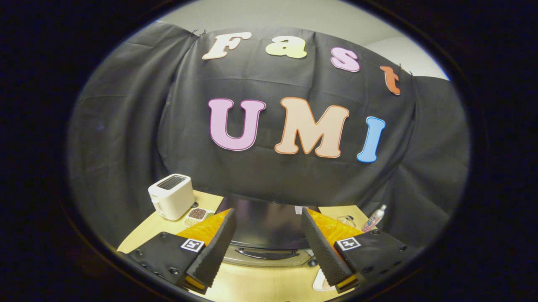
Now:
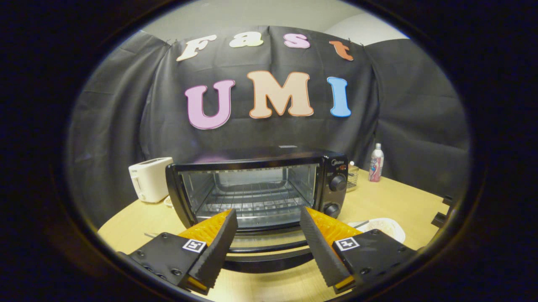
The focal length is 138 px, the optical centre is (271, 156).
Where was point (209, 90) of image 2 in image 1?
[235, 107]
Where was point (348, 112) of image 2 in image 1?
[373, 158]
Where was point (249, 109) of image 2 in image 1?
[276, 142]
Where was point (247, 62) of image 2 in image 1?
[284, 80]
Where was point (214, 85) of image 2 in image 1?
[242, 104]
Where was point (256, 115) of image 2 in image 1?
[281, 150]
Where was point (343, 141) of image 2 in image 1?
[357, 187]
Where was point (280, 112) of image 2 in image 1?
[307, 151]
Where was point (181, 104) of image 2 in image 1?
[204, 113]
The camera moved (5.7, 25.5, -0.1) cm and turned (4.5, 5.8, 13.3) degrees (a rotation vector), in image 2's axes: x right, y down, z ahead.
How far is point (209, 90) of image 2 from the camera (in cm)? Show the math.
Same point in image 1: (235, 107)
Lens distortion: too large to triangulate
Estimated depth ~ 63.5 cm
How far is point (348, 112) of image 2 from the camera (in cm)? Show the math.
Same point in image 1: (373, 158)
Lens distortion: too large to triangulate
Estimated depth ~ 75.1 cm
